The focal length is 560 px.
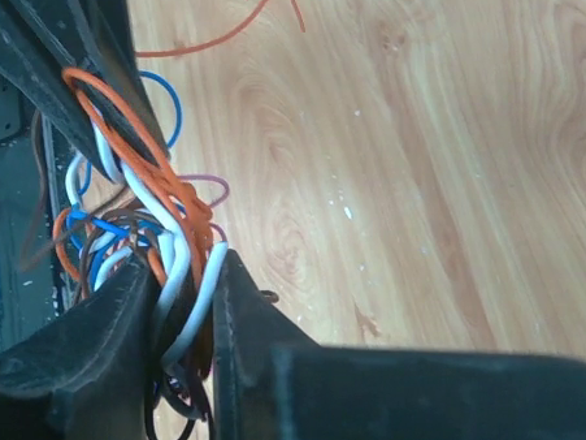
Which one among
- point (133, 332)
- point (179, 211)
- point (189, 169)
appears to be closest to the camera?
point (133, 332)

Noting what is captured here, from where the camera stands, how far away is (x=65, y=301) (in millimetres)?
450

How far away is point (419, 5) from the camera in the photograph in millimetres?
399

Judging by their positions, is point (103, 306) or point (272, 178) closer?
point (103, 306)

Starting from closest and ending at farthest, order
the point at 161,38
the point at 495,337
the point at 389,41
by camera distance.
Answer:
the point at 495,337 < the point at 389,41 < the point at 161,38

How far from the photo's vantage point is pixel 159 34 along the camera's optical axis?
0.459m

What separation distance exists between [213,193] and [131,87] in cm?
27.8

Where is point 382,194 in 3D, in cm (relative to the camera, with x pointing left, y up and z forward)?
(-5.7, 1.7, 38.5)

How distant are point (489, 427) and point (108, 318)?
7.2 centimetres

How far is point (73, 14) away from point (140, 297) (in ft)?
0.215

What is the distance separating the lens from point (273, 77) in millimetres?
422

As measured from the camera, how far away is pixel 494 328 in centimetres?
35.4

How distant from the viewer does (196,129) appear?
0.434m

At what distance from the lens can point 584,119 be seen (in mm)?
359

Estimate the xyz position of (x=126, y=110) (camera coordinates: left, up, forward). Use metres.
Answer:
(0.042, 0.027, 0.134)

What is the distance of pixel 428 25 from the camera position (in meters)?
0.395

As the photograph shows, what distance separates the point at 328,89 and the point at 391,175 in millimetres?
79

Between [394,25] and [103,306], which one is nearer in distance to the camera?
[103,306]

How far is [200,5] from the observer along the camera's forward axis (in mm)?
452

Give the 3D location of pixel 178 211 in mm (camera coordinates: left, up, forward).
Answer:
(27, 2, 126)

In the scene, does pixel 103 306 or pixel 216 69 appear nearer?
pixel 103 306

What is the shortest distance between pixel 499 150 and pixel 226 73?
0.204 metres

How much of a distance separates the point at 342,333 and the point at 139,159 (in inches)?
10.55
